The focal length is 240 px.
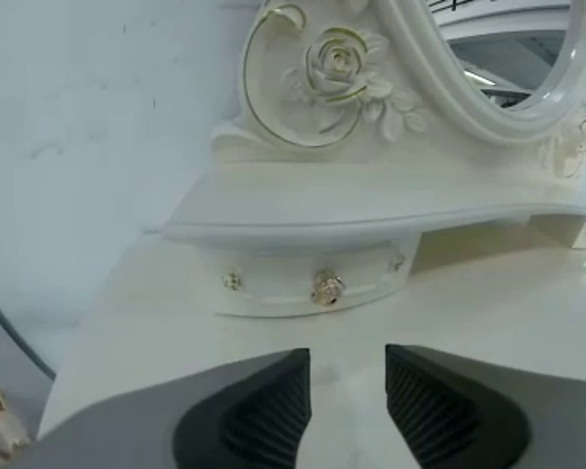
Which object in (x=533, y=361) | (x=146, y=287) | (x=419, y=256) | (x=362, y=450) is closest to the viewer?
(x=362, y=450)

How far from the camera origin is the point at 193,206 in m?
0.159

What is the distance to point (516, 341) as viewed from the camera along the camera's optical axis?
15.1 cm

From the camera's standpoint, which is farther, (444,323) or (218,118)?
(218,118)

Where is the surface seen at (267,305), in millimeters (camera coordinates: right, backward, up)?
(-21, -185, -56)

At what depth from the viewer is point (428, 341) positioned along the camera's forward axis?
6.56 inches

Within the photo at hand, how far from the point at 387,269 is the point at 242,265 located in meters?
0.119

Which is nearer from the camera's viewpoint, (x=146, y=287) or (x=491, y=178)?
(x=146, y=287)

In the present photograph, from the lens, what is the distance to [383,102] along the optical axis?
0.227 m

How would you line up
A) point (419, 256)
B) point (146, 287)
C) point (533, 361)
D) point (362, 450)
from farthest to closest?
point (419, 256) → point (146, 287) → point (533, 361) → point (362, 450)

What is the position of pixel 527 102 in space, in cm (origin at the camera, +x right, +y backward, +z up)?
(37.9, -24.8, 23.0)

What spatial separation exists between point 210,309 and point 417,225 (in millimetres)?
183

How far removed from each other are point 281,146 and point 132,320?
0.720 feet

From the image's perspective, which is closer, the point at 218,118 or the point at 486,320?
the point at 486,320

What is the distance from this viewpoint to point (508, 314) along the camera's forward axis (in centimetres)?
17.7

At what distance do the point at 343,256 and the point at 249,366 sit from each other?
109 millimetres

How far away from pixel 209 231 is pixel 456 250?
11.98 inches

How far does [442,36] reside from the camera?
0.178 meters

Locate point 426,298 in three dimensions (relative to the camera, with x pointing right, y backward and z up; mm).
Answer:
(132, -206, -65)

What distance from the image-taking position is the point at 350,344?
17.1 centimetres

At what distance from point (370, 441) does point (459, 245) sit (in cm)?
28.2

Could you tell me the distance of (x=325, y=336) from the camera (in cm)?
17.9

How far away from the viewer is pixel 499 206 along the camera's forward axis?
0.566 feet
